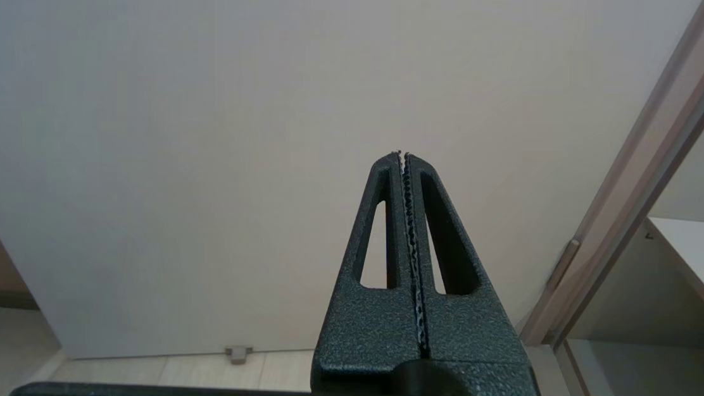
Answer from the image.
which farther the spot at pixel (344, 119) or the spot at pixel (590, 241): the spot at pixel (590, 241)
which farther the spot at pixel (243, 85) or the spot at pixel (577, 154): the spot at pixel (577, 154)
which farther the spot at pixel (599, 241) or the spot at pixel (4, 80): the spot at pixel (599, 241)
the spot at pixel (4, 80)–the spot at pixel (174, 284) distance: 396 millimeters
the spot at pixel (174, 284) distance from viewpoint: 728 millimeters
